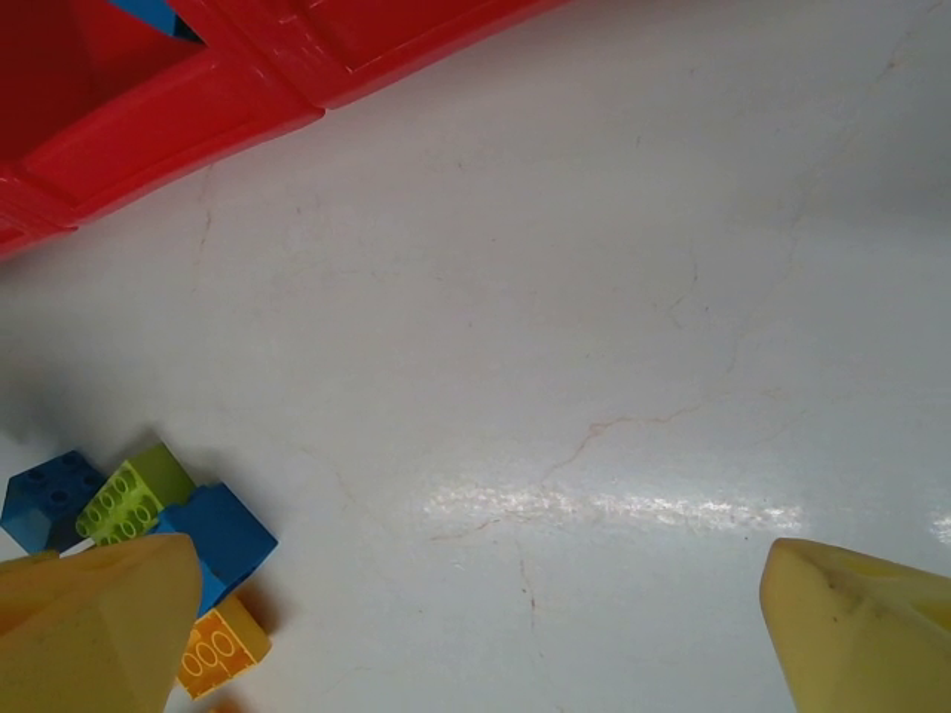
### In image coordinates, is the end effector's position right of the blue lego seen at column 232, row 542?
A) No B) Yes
B) Yes

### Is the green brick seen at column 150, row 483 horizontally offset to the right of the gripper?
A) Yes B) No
B) No

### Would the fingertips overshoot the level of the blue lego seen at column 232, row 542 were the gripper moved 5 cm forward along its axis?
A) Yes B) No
B) No

